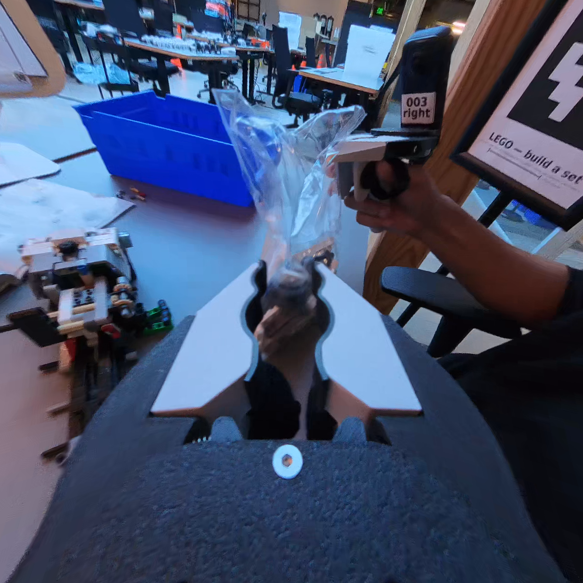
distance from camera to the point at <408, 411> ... 6.3cm
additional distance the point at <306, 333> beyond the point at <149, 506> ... 23.3cm
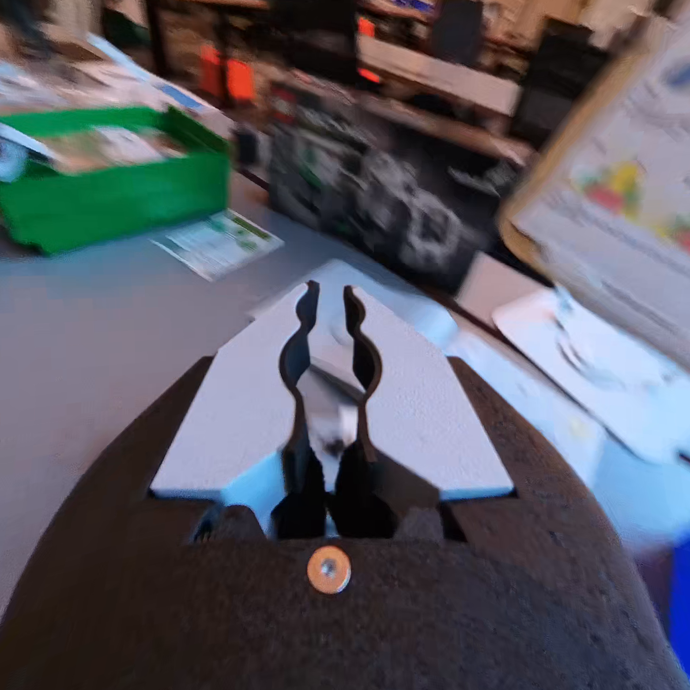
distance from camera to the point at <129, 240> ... 48.4cm
